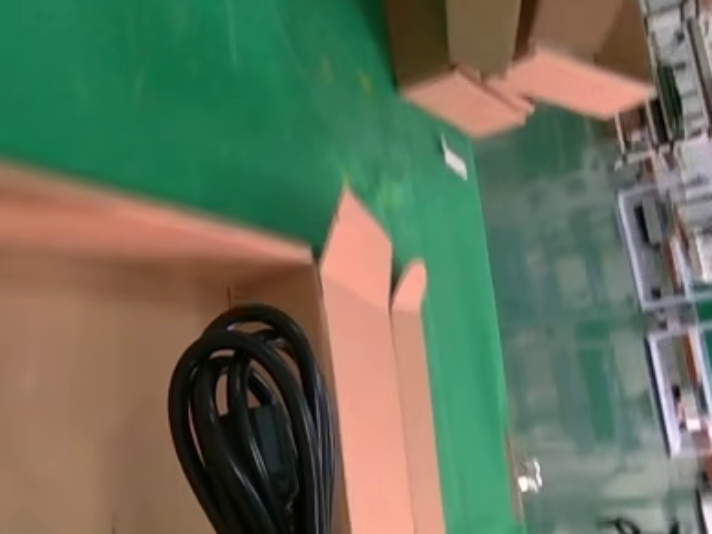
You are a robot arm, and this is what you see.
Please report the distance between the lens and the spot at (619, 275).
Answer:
480.5 centimeters
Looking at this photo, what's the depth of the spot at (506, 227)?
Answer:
301.5 centimeters
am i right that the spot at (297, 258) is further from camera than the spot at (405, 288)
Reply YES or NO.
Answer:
NO
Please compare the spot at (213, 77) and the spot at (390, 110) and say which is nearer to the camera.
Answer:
the spot at (213, 77)
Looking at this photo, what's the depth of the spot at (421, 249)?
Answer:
56.4 centimeters
